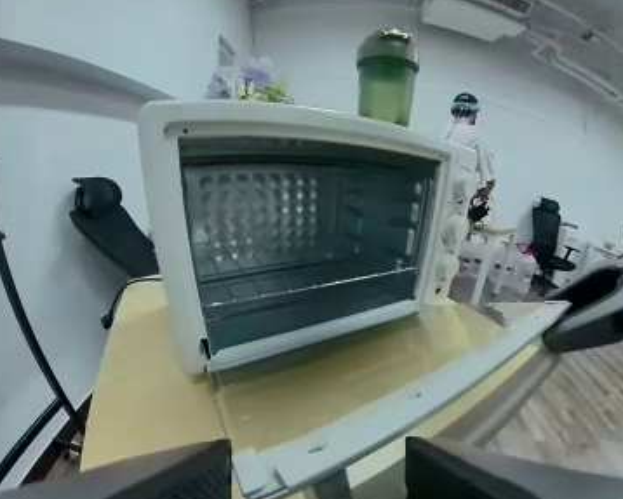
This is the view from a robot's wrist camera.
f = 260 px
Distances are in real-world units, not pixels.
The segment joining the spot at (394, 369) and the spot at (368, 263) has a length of 24.4 cm.
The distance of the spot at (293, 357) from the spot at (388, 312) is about 15.6 cm.
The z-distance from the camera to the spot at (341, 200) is 53.4 cm.
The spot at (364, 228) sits 50.2 cm from the camera.
